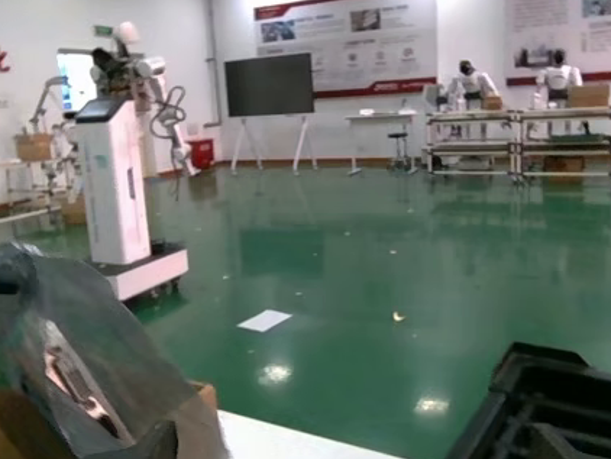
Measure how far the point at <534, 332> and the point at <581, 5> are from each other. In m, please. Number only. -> 4.70
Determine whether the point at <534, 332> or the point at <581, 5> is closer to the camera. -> point at <534, 332>
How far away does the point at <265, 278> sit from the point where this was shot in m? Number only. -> 3.58
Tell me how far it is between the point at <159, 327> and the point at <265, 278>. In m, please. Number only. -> 0.82
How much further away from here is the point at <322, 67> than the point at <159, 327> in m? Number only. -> 4.19
